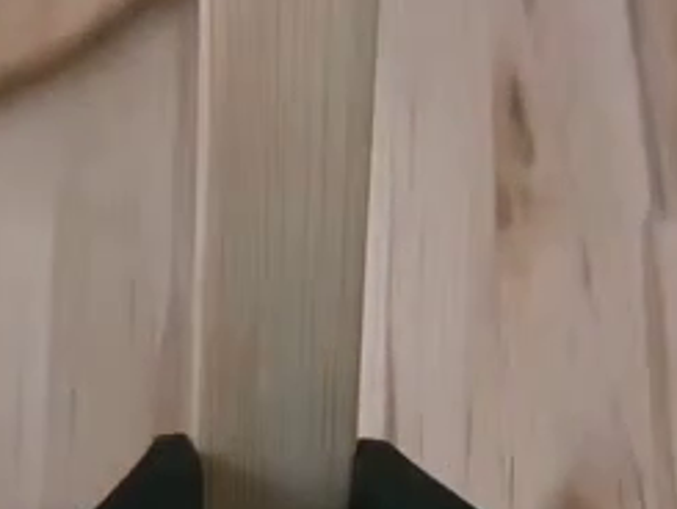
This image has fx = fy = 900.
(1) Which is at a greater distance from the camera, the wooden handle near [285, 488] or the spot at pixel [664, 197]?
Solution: the spot at pixel [664, 197]
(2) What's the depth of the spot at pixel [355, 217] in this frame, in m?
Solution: roughly 0.094 metres
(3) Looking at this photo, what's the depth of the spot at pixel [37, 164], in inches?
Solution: roughly 10.3 inches
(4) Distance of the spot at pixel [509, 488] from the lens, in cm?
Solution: roughly 26.2 centimetres
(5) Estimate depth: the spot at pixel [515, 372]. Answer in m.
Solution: roughly 0.272 metres
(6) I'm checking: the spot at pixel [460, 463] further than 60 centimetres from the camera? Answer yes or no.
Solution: no
